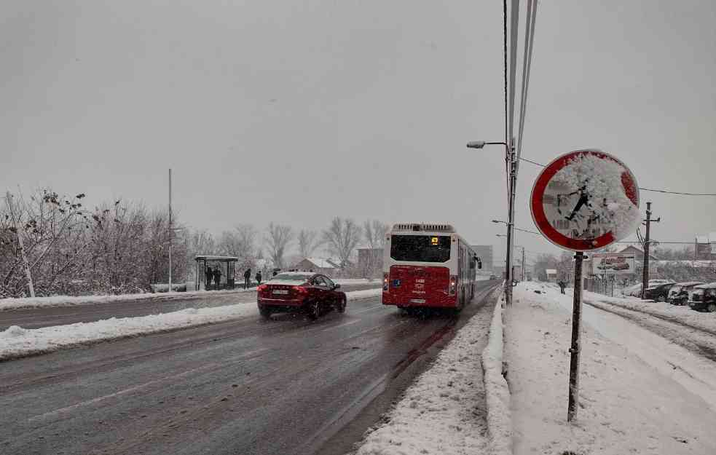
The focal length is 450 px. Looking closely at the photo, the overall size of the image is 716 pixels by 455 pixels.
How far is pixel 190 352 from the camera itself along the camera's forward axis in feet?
29.0

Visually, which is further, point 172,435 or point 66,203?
point 66,203

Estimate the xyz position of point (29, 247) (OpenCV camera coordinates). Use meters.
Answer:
(-17.48, 1.05, 23.92)

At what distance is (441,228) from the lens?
16438 millimetres

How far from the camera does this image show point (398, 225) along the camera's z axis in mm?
16703

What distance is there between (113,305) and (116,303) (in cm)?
99

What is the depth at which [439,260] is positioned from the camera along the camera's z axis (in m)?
16.0

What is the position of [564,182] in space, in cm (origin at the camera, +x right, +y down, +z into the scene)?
(197, -43, 430)

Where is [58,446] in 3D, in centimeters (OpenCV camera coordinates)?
(-276, 202, 415)

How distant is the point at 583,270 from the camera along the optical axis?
4.29m

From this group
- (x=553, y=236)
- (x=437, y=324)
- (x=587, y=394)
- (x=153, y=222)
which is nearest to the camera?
(x=553, y=236)

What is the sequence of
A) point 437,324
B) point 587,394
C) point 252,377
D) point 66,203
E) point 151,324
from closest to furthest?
point 587,394, point 252,377, point 151,324, point 437,324, point 66,203

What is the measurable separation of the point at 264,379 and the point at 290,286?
8493 mm

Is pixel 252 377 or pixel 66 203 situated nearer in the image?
pixel 252 377

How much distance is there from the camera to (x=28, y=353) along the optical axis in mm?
8352

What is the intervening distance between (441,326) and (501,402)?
9.53 m

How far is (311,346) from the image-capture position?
384 inches

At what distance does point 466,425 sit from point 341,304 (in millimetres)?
13584

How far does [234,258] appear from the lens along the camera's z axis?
36.0 metres

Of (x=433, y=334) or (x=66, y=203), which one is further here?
(x=66, y=203)

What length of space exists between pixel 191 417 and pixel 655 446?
4731mm

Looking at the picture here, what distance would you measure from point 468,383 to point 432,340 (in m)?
4.62

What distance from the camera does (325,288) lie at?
55.3ft
